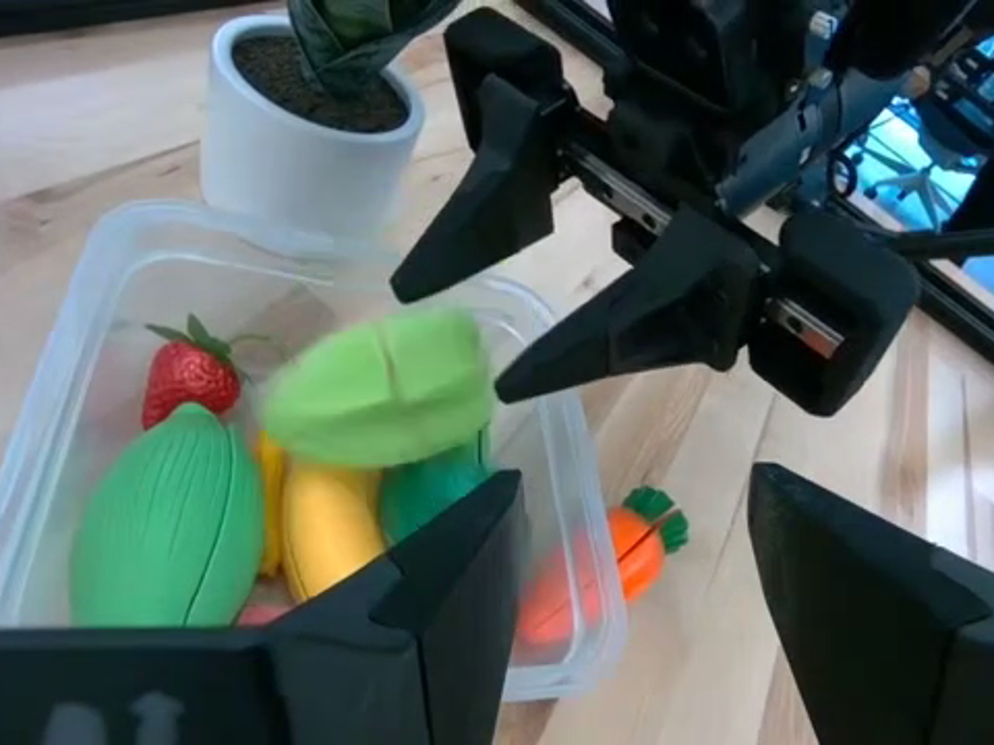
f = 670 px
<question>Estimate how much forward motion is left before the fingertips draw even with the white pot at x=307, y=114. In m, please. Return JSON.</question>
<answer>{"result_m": 0.219}</answer>
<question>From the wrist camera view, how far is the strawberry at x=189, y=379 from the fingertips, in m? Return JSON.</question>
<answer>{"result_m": 0.191}</answer>
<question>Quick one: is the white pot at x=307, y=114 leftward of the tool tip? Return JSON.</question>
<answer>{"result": true}</answer>
